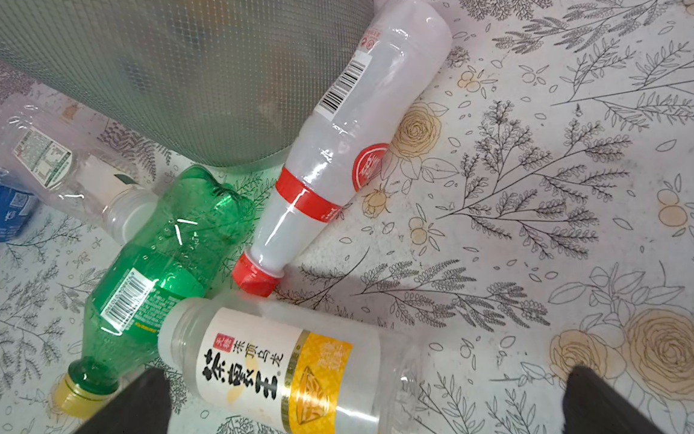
The camera depth at the yellow-label bottle seen at 290,374 is 21.0 centimetres.
The camera sees the surface at 546,381 at a depth of 21.7 centimetres.
The difference in camera distance, the surface at 26,390 minus the table seen at 672,185, is 13.7 centimetres.
Looking at the surface at 553,289 and the surface at 253,425, the camera sits closer to the surface at 553,289.
Looking through the camera, the surface at 337,312 is about 27.2 centimetres away.
As far as I can tell, the surface at 293,278 is 29.1 centimetres from the camera.
Of the surface at 693,346 and the green bottle seen at 152,272, the one in front from the camera's view is the surface at 693,346.
